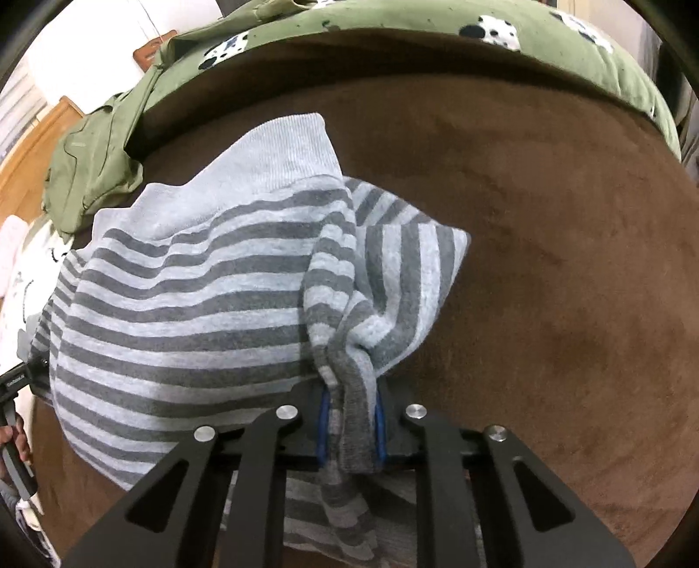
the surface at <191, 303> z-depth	12 centimeters
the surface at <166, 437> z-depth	10 centimeters
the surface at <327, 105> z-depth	28 centimeters
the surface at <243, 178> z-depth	16 centimeters
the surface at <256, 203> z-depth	14 centimeters
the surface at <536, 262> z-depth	14 centimeters
